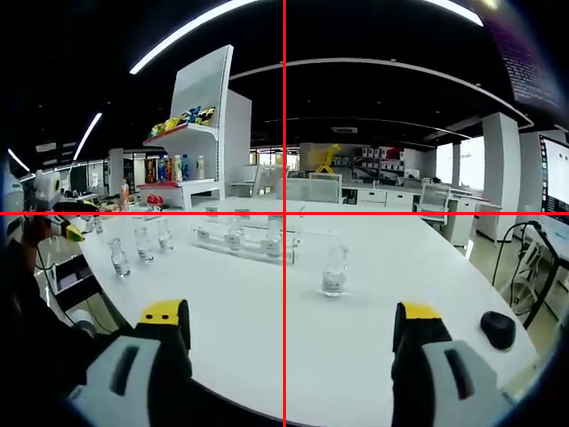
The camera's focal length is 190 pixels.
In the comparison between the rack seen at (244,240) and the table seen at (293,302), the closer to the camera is the table.
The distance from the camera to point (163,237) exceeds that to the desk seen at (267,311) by 0.17 m.
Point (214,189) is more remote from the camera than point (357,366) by 1.21 m.
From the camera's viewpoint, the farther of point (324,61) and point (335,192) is point (324,61).
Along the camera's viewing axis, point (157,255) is 0.44 m out.
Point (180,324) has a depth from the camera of 0.07 m.
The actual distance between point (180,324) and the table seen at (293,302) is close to 0.27 m.
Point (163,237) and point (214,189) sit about 0.98 m from each other.
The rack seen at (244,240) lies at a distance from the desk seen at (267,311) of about 0.24 m.
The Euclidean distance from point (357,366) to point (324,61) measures 3.17 m.
